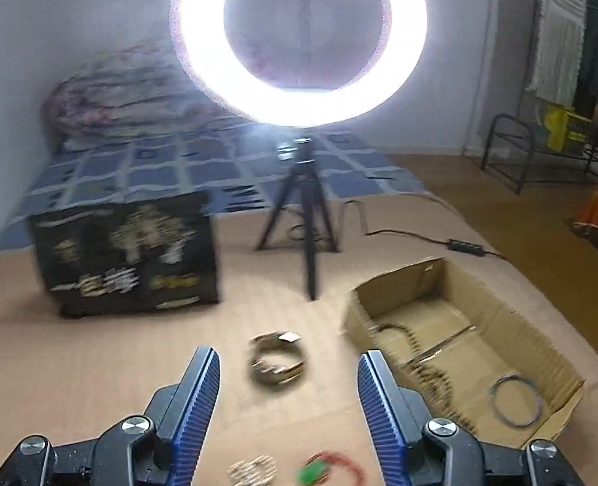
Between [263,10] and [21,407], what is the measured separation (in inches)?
61.84

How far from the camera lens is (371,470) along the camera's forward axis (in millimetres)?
269

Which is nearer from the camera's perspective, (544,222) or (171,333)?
(171,333)

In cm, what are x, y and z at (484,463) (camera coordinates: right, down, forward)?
(4.2, 4.8, 6.1)

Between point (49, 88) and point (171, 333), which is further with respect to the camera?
point (49, 88)

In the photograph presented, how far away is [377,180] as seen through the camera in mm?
817

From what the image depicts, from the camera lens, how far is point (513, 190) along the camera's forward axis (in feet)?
5.537

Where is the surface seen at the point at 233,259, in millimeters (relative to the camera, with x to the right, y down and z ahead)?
(-96, 24, 520)

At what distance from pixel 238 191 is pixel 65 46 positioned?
3.308 feet

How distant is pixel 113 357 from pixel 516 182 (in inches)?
81.88

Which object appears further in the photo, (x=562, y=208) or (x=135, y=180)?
(x=562, y=208)

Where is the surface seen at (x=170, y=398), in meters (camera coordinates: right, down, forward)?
(-0.034, 0.041, 0.084)

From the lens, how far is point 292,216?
63.3cm

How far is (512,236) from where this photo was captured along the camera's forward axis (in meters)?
1.298

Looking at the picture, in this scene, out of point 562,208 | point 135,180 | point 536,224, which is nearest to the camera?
point 135,180

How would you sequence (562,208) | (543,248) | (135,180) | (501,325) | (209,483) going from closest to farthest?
(209,483) < (501,325) < (135,180) < (543,248) < (562,208)

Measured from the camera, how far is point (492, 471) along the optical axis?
62 millimetres

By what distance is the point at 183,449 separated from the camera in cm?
7.1

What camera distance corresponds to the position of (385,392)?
9.1 centimetres

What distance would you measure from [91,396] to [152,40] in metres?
1.038

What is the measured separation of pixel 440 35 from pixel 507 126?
2.233 ft

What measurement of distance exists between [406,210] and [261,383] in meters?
0.467

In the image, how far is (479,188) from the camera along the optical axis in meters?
1.662
